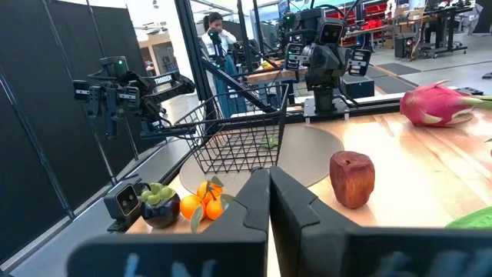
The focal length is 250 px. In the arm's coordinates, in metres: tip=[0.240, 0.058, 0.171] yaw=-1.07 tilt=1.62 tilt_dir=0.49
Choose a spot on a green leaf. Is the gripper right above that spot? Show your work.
Green leaf: at (197, 215)
Going straight down, the gripper lands: below the image
Offset right in the image ≈ -0.112 m
Offset up in the image ≈ 0.215 m
Image right, in the arm's axes = (cos(yaw), sin(yaw)) = (cos(-1.07), sin(-1.07)) = (0.480, -0.877)
Image up, in the arm's axes = (-sin(yaw), cos(yaw)) = (0.877, 0.480)
Move = offset right * image right + offset up * image up = -0.112 * (0.480, -0.877) + 0.215 * (0.877, 0.480) = (0.135, 0.201) m
Goal = tip + move = (0.240, 0.058) + (0.135, 0.201) = (0.375, 0.259) m
Length of the move = sqrt(0.135^2 + 0.201^2) = 0.242 m
Lined up (within 0.02 m)? 0.242 >= 0.02, so no
